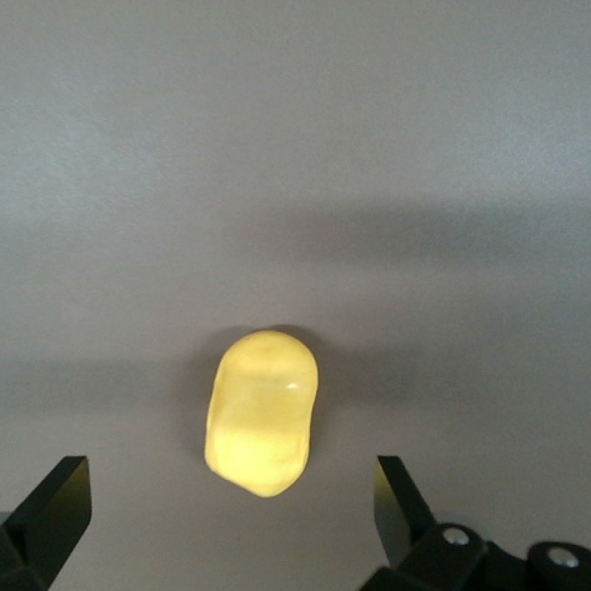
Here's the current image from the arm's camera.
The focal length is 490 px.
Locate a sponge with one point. Sponge not visible
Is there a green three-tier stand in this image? Nope
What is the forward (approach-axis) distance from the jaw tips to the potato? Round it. 8 cm
